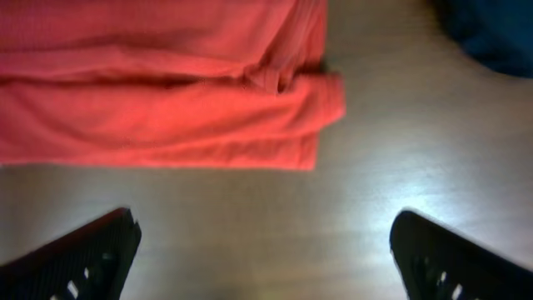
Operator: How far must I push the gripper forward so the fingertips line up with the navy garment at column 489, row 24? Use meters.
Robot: About 0.143 m.
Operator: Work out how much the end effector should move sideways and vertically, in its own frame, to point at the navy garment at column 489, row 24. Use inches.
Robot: To line the gripper up with the navy garment at column 489, row 24 in its own frame, it should move 6.4 in to the right and 2.9 in up.
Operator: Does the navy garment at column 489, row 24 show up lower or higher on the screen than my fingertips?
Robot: The navy garment at column 489, row 24 is higher in the picture.
